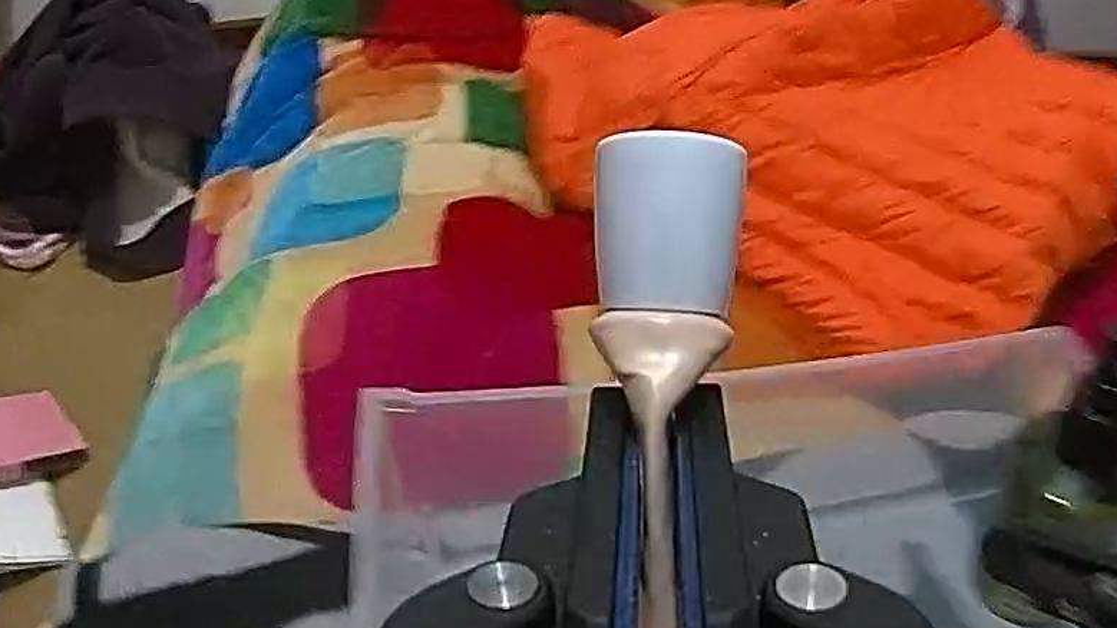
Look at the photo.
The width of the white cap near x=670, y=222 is 21 millimeters.
